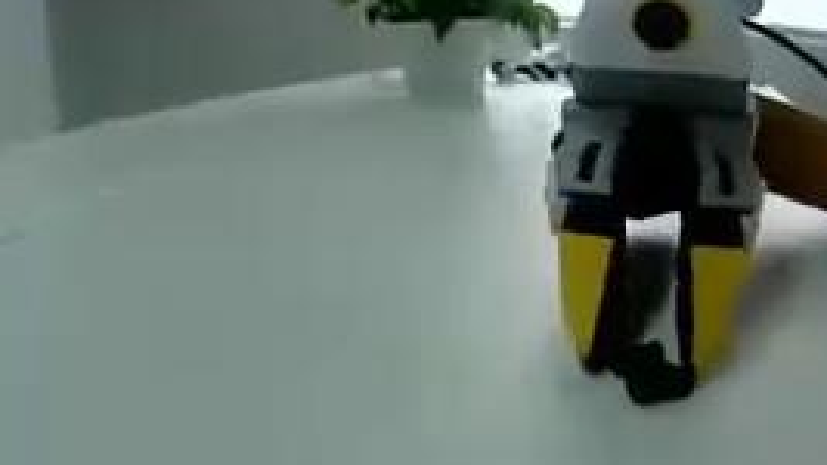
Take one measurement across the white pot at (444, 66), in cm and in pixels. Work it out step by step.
Physical span ≈ 13.3 cm
Edges: (401, 62), (487, 62)
Apparent span = 487 − 401 = 86 px
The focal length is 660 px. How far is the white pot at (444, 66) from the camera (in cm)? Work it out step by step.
Distance = focal length × physical span / apparent span = 660 × 13.3 / 86 = 102.1 cm
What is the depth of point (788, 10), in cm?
186.3
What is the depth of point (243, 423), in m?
0.190
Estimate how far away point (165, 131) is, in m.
0.823
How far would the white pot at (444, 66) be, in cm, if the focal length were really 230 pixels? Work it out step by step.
Distance = focal length × physical span / apparent span = 230 × 13.3 / 86 = 35.6 cm
